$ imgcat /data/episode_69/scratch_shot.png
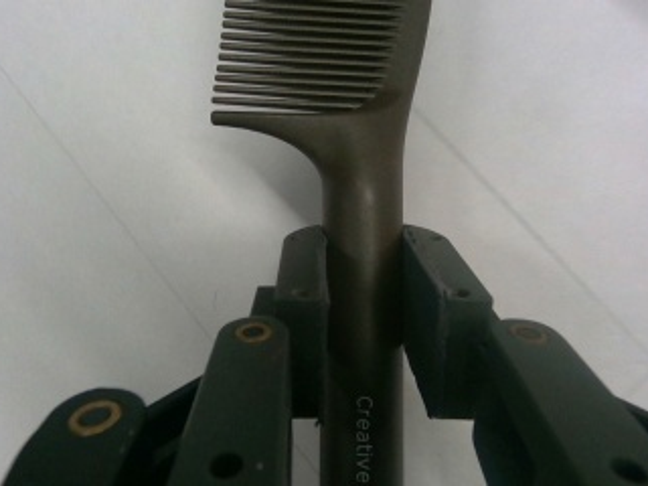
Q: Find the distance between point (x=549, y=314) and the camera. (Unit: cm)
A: 12.4
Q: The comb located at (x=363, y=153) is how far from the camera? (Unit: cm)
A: 8.6
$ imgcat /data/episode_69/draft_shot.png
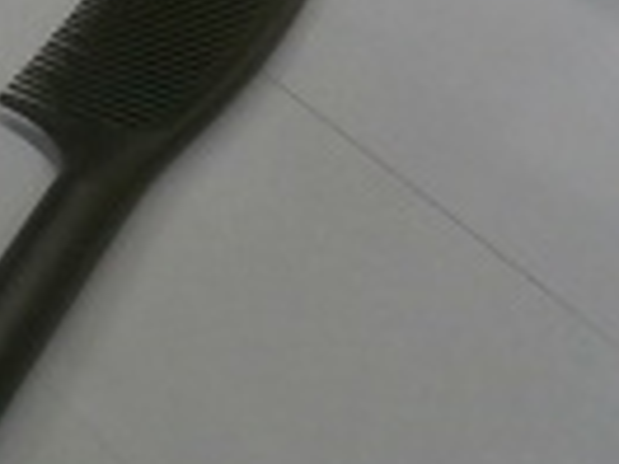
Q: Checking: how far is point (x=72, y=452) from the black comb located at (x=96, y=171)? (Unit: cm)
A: 6.2
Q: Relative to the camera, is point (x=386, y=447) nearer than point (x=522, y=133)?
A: yes
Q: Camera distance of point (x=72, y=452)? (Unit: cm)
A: 20.8
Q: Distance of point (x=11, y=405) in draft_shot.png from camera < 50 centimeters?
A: yes
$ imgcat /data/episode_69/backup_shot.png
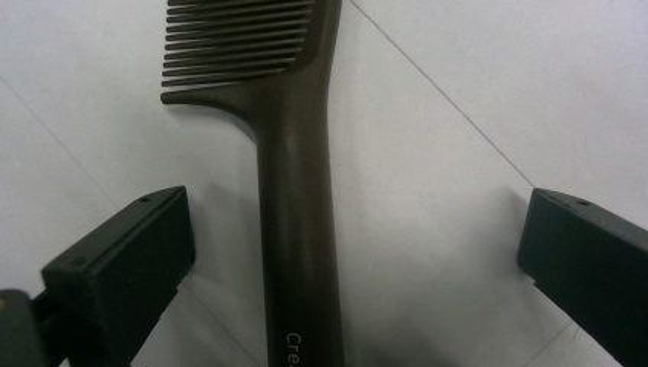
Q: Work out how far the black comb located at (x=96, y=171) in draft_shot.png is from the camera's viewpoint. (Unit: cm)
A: 22.4
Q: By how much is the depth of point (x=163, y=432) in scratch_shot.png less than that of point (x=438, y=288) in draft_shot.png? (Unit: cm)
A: 16.9
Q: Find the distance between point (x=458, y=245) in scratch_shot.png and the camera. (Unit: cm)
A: 12.8
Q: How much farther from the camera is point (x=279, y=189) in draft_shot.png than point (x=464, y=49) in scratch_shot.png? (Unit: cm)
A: 10.5
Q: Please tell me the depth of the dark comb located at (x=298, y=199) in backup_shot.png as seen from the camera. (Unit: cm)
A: 8.1
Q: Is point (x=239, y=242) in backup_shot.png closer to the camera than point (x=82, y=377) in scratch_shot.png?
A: yes
